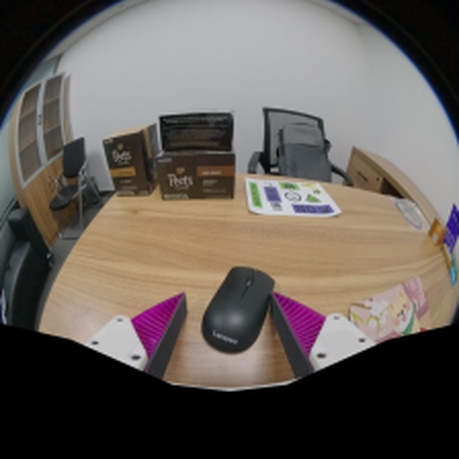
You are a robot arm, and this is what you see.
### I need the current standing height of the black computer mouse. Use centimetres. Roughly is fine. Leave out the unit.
4

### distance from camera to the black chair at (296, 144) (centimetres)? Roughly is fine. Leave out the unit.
88

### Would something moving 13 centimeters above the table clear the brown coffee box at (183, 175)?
yes

